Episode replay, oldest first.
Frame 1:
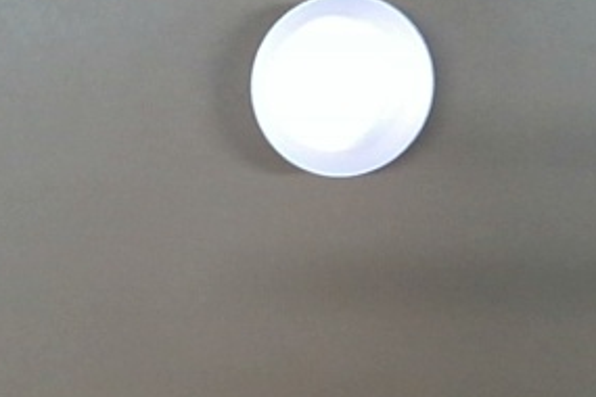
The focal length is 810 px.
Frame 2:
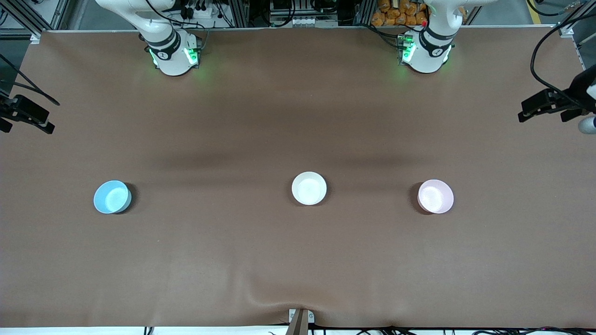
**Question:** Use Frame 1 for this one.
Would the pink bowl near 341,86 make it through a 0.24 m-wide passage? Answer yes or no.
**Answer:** yes

